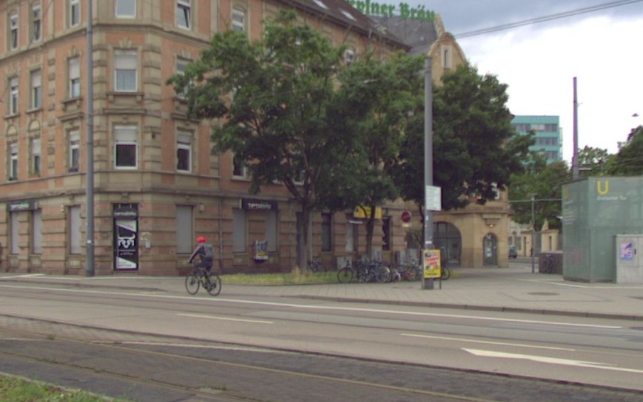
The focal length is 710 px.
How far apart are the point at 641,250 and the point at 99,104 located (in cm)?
2407

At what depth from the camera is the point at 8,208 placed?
123ft

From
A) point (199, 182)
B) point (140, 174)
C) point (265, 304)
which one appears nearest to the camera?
point (265, 304)

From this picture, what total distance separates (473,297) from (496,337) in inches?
320

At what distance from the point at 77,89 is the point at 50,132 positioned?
2.99 m

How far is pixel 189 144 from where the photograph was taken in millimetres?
35531

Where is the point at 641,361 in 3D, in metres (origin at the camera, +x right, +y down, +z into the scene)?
(4.13, 2.03, 9.30)

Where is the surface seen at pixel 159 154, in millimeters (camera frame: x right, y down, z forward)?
(-7781, -2145, 33665)

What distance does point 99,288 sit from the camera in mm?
27693

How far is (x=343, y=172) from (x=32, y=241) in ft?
57.9

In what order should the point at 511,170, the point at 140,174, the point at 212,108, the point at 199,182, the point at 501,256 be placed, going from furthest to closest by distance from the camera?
the point at 501,256, the point at 511,170, the point at 199,182, the point at 140,174, the point at 212,108

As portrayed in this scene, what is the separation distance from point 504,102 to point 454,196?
18.1 feet

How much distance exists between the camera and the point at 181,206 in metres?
34.7

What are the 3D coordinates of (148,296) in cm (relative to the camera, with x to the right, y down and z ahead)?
(-570, 304, 2292)

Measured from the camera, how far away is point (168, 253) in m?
33.8

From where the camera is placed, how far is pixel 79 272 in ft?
111

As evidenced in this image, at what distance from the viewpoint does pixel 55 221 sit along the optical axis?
3497 centimetres

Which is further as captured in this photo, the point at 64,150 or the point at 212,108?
the point at 64,150

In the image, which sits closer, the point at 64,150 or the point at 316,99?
the point at 316,99

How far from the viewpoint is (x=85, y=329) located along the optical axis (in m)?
12.9

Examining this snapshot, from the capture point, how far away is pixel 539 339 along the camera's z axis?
11794 millimetres

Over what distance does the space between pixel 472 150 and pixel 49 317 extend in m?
27.9
